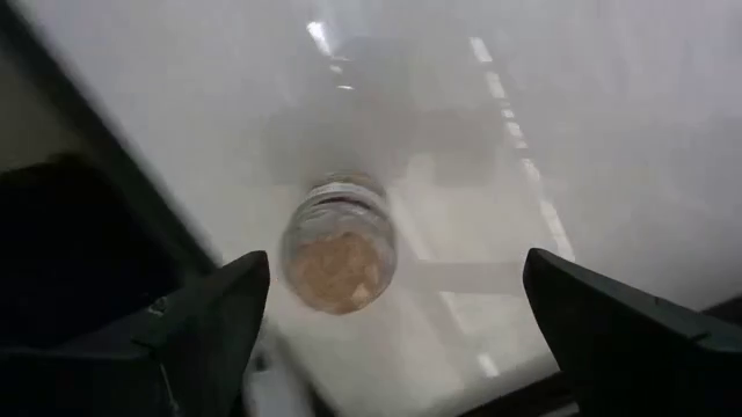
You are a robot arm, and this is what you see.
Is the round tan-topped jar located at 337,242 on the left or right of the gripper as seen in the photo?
left
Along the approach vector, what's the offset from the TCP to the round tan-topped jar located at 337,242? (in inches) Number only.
0.5
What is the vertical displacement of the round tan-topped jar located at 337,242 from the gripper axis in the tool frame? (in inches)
0.1 up
